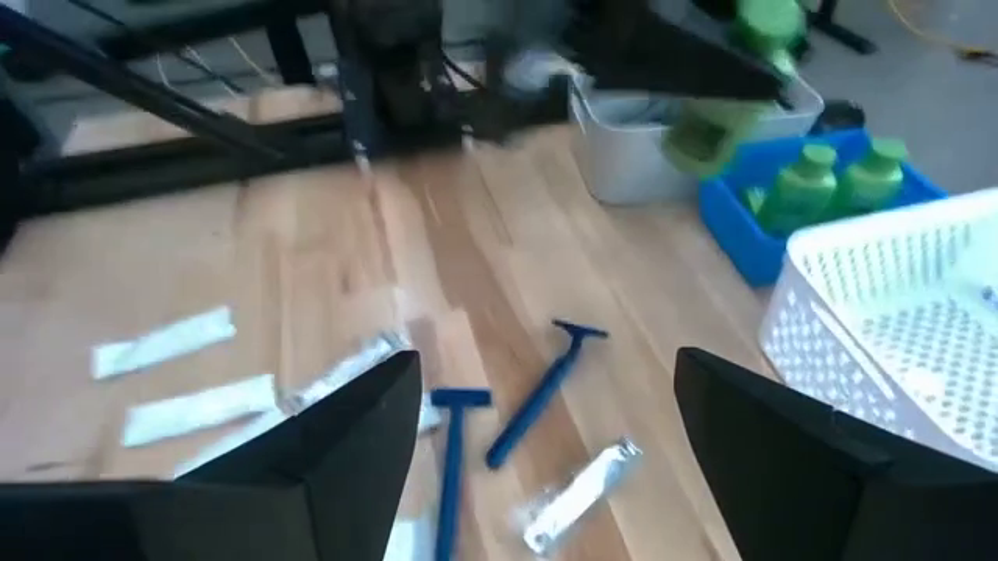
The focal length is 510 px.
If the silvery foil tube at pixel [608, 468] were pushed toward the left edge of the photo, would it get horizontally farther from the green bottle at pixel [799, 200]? yes
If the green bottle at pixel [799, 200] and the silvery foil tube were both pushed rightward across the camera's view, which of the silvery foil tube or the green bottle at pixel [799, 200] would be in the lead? the green bottle
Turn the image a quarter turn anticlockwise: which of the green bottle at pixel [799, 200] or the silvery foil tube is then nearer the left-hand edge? the green bottle
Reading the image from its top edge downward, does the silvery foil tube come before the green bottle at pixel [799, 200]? no
